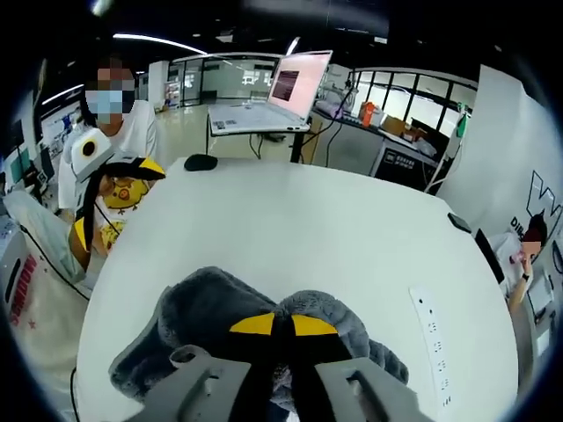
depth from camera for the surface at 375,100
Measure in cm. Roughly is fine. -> In camera coordinates, the surface at 375,100 has a depth of 371 cm.
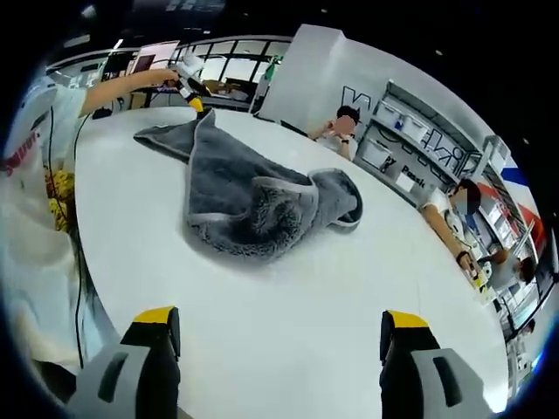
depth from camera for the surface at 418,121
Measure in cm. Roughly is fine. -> In camera coordinates, the surface at 418,121 has a depth of 143 cm.
